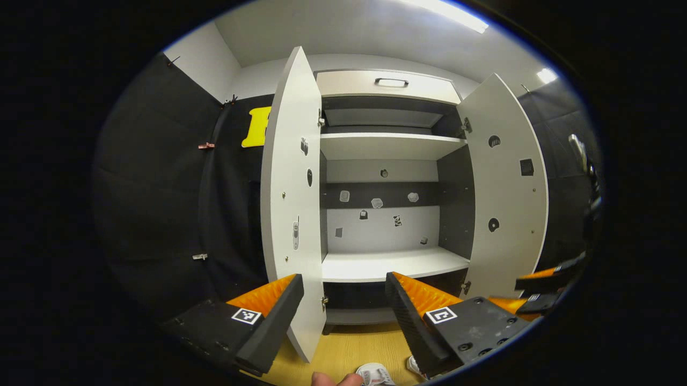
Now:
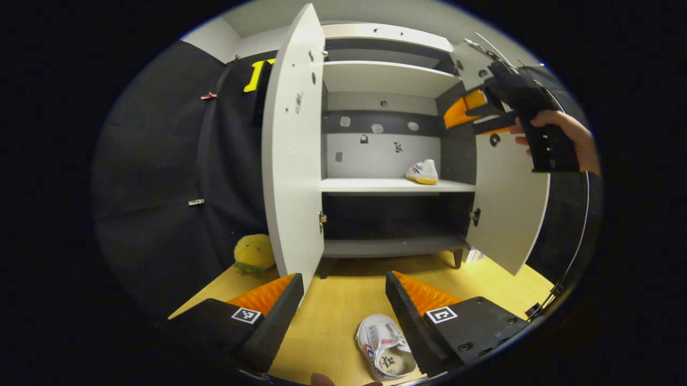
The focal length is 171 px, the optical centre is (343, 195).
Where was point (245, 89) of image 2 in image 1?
[242, 143]
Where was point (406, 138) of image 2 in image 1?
[405, 210]
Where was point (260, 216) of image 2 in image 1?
[261, 275]
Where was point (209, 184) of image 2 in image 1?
[212, 241]
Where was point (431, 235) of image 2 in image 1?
hidden
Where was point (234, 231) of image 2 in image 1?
[238, 283]
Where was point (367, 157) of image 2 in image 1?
[367, 232]
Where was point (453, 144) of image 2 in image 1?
[451, 215]
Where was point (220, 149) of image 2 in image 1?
[220, 208]
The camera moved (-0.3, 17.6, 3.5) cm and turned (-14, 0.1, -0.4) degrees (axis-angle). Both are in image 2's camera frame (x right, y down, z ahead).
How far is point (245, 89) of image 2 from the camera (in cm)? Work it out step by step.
In image 1: (242, 143)
Lens distortion: too large to triangulate
Estimated depth ~ 71.3 cm
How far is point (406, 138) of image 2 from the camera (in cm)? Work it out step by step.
In image 1: (405, 210)
Lens distortion: too large to triangulate
Estimated depth ~ 66.7 cm
